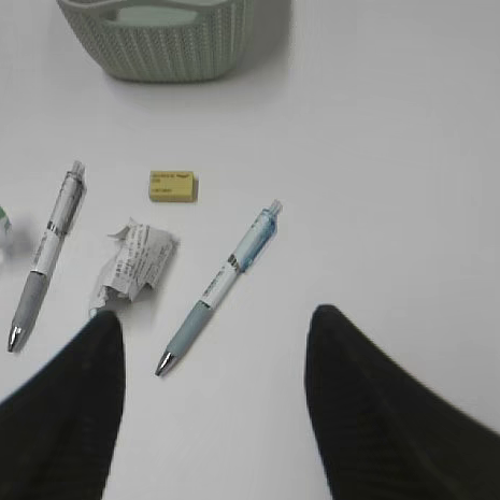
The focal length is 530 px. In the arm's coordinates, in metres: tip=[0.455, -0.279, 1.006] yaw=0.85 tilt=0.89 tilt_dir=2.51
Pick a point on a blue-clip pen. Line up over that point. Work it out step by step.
Blue-clip pen: at (263, 228)
Where the gripper would land: (248, 442)
Offset right in the image ≈ 0.017 m
Offset up in the image ≈ 0.137 m
Image right, in the arm's axes = (cos(yaw), sin(yaw)) = (cos(0.85), sin(0.85)) = (0.660, 0.751)
Image up, in the arm's axes = (-sin(yaw), cos(yaw)) = (-0.751, 0.660)
Move = offset right · image right + offset up · image up = 0.017 · (0.660, 0.751) + 0.137 · (-0.751, 0.660) = (-0.092, 0.103) m
New position = tip + move = (0.455, -0.279) + (-0.092, 0.103) = (0.363, -0.176) m
Distance to move = √((-0.092)² + 0.103²) = 0.138 m
Lined up before the move (within 0.02 m)? 0.138 ≥ 0.02, so no
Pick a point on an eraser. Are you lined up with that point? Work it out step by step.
Eraser: at (170, 187)
Where the gripper would land: (248, 442)
Offset right in the image ≈ -0.048 m
Offset up in the image ≈ 0.172 m
Image right, in the arm's axes = (cos(yaw), sin(yaw)) = (cos(0.85), sin(0.85)) = (0.660, 0.751)
Image up, in the arm's axes = (-sin(yaw), cos(yaw)) = (-0.751, 0.660)
Move = offset right · image right + offset up · image up = -0.048 · (0.660, 0.751) + 0.172 · (-0.751, 0.660) = (-0.161, 0.077) m
New position = tip + move = (0.455, -0.279) + (-0.161, 0.077) = (0.294, -0.202) m
Distance to move = √((-0.161)² + 0.077²) = 0.178 m
Lined up (within 0.02 m)? 0.178 ≥ 0.02, so no
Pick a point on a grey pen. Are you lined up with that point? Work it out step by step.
Grey pen: at (72, 193)
Where the gripper would land: (248, 442)
Offset right in the image ≈ -0.121 m
Offset up in the image ≈ 0.172 m
Image right, in the arm's axes = (cos(yaw), sin(yaw)) = (cos(0.85), sin(0.85)) = (0.660, 0.751)
Image up, in the arm's axes = (-sin(yaw), cos(yaw)) = (-0.751, 0.660)
Move = offset right · image right + offset up · image up = -0.121 · (0.660, 0.751) + 0.172 · (-0.751, 0.660) = (-0.209, 0.023) m
New position = tip + move = (0.455, -0.279) + (-0.209, 0.023) = (0.246, -0.256) m
Distance to move = √((-0.209)² + 0.023²) = 0.210 m
Lined up (within 0.02 m)? 0.210 ≥ 0.02, so no
